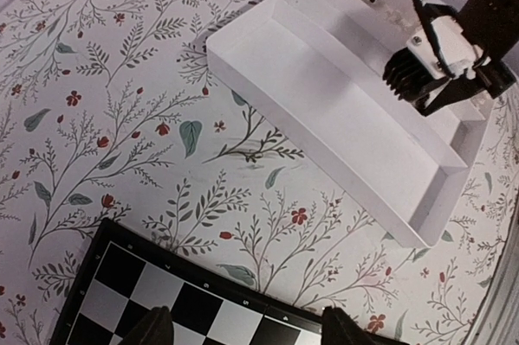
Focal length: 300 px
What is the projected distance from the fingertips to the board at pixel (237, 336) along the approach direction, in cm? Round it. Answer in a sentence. The gripper's remaining advance to be level with the board at pixel (237, 336) is 6 centimeters.
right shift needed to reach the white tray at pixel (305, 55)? Yes
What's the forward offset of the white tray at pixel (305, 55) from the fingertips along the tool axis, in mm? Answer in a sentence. The approach-axis offset between the TCP and the white tray at pixel (305, 55) is 244 millimeters.
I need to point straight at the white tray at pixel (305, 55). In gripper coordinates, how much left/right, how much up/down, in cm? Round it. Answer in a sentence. Aligning the claw with the white tray at pixel (305, 55) in the end effector's frame takes 6 centimeters right and 7 centimeters up.
